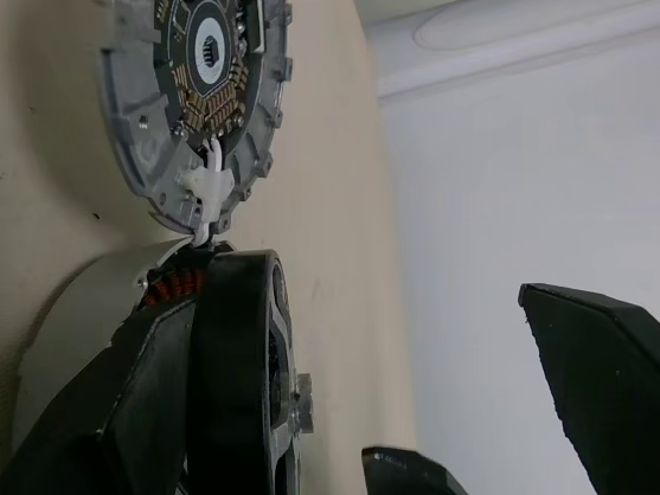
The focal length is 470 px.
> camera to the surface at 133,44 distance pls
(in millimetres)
92 mm or so.
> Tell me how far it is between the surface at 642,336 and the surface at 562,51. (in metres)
About 0.980 m, straight-line.
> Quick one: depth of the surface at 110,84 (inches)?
That's 3.4 in.
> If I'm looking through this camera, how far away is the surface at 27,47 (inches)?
Close to 4.3 in.
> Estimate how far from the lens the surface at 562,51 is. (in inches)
34.9 in or so.
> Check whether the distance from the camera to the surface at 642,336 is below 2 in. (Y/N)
N
